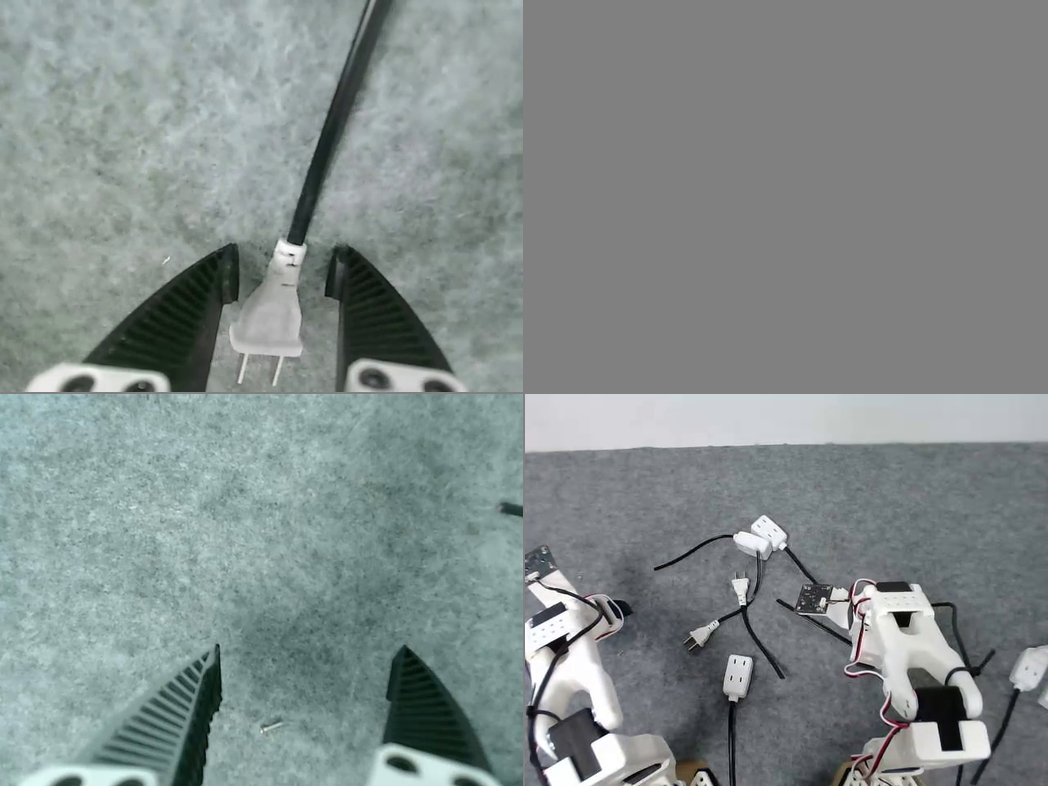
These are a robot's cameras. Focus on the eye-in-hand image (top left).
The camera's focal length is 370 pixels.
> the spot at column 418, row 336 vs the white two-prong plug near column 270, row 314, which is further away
the white two-prong plug near column 270, row 314
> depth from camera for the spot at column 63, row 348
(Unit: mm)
144 millimeters
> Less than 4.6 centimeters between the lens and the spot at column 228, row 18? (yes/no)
no
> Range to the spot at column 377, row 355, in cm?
8.1 centimeters
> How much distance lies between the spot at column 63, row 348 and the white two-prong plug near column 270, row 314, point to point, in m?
0.086 meters
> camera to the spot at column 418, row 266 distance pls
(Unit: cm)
11.8 centimeters
